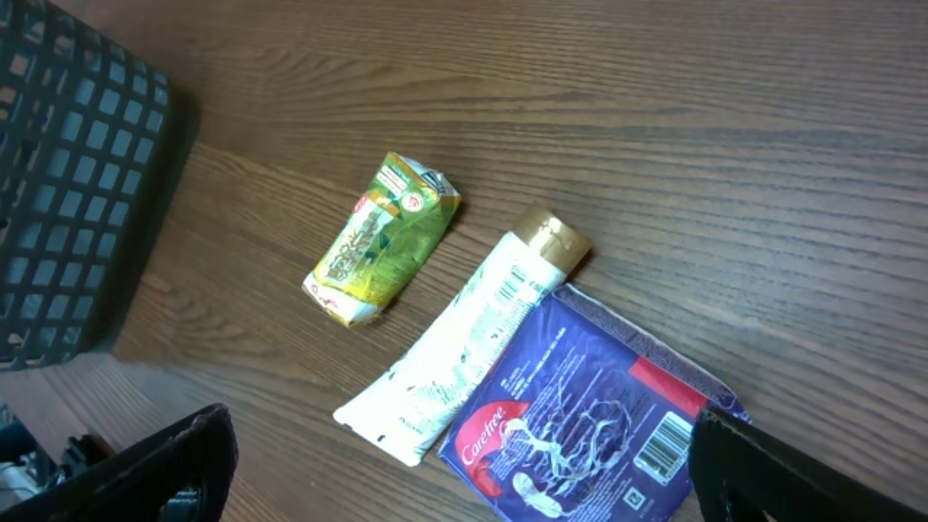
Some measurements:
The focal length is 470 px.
* **Up or down in image to aim the fingers at the barcode at (x=661, y=456):** down
* **jaw tips to the barcode at (x=661, y=456) forward along the approach axis:** 10 centimetres
* **the white tube at (x=400, y=412) offset from gripper (L/R):** left: 4 centimetres
* **the purple packet at (x=566, y=444) left or right of hand:** right
* **left or right from the fingertips to the barcode at (x=661, y=456):** right
